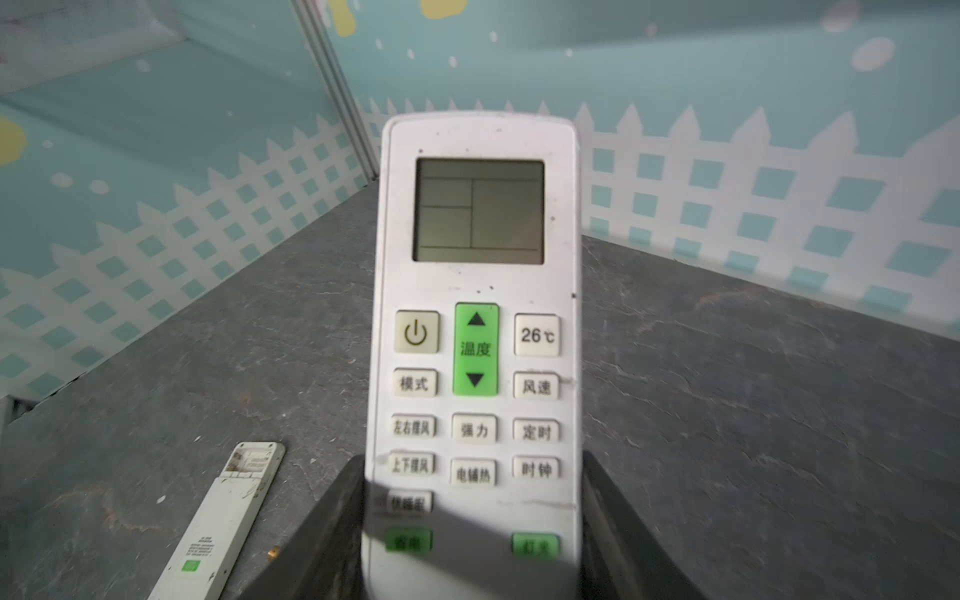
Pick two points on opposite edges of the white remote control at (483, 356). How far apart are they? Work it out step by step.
True size ≈ 5.3 cm
Edge pixels: (371, 356), (580, 356)
Size in pixels = 580 − 371 = 209 px
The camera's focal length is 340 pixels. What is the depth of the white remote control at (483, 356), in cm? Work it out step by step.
Distance from the camera = focal length × true size / size in pixels = 340 × 5.3 / 209 = 8.6 cm
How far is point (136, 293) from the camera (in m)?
0.609
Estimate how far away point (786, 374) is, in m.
0.300
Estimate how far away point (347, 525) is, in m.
0.078
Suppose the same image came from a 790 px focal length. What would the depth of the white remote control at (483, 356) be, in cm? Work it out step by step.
Distance from the camera = focal length × true size / size in pixels = 790 × 5.3 / 209 = 20.0 cm
